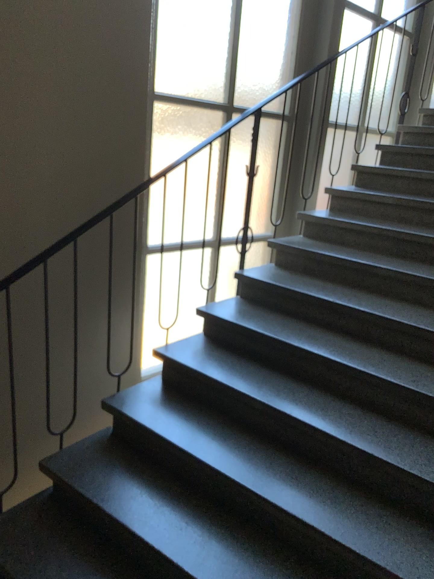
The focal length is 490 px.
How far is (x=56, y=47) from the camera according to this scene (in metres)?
2.03

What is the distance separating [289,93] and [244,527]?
2329 millimetres

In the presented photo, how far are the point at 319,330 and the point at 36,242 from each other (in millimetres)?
1433

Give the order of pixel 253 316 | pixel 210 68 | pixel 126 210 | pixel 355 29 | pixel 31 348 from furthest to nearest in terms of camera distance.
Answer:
pixel 355 29
pixel 210 68
pixel 253 316
pixel 126 210
pixel 31 348

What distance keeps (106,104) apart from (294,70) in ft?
5.72

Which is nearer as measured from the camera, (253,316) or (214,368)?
(214,368)

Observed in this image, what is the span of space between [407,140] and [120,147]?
92.2 inches

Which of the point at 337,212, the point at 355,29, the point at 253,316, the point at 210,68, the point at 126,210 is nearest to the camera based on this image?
the point at 126,210

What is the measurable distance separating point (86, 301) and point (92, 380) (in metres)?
0.45

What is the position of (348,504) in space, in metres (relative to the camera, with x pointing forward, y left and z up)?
(1.70, -0.46, -0.77)

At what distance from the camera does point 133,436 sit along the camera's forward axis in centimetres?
216

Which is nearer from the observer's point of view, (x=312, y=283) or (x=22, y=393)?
(x=22, y=393)

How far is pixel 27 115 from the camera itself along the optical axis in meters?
2.02

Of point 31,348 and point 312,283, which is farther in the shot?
point 312,283

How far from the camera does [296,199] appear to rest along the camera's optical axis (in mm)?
3750

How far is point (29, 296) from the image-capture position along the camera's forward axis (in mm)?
2197

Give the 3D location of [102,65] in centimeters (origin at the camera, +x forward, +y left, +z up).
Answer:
(219, 51, 98)

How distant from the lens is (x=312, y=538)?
164cm

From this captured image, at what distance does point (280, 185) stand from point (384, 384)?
2.11m

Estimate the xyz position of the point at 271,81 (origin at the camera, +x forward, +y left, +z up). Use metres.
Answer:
(3.38, -0.38, 1.40)

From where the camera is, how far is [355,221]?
307 cm

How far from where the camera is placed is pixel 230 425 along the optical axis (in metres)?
2.12

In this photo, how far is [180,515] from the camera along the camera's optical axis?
179cm
